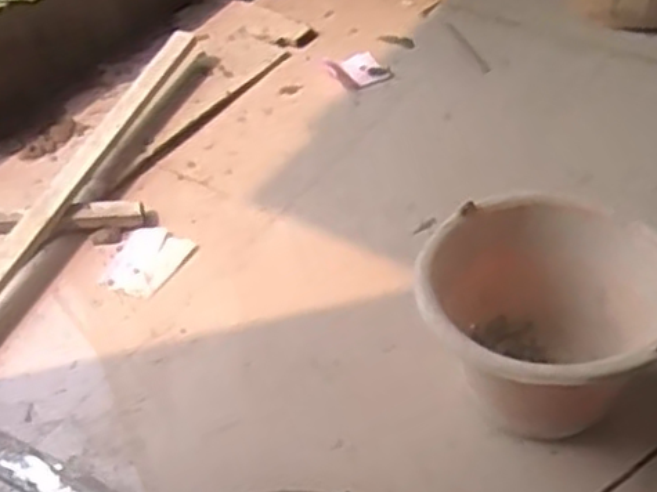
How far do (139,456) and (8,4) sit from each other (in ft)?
2.29

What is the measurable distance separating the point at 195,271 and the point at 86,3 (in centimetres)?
53.8

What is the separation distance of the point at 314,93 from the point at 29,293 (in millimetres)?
526

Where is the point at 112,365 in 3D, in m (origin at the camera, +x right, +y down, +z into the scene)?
(-0.243, 0.134, 1.007)

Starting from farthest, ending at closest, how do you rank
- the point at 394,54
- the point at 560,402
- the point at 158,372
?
1. the point at 394,54
2. the point at 158,372
3. the point at 560,402

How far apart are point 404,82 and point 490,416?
2.074ft

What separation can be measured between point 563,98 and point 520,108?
0.07 m

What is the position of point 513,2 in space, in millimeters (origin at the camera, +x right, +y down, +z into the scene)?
(310, -409, 1508)

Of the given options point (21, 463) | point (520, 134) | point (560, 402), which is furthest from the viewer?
point (520, 134)

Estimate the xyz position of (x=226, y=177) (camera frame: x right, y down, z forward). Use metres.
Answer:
(-0.141, -0.094, 1.237)

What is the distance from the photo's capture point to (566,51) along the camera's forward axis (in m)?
1.39

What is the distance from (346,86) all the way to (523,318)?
0.54 meters

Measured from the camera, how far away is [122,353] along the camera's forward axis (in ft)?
3.34

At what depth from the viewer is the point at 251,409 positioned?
3.125ft

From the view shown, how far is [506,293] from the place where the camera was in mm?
961

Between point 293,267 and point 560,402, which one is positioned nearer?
point 560,402

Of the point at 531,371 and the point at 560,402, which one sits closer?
the point at 531,371

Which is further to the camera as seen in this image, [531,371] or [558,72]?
[558,72]

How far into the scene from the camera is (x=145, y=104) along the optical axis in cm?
130.7

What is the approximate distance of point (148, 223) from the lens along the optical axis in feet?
3.81

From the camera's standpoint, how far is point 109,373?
1.00 meters

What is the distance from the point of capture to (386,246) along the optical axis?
1.14m

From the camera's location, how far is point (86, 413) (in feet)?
3.15
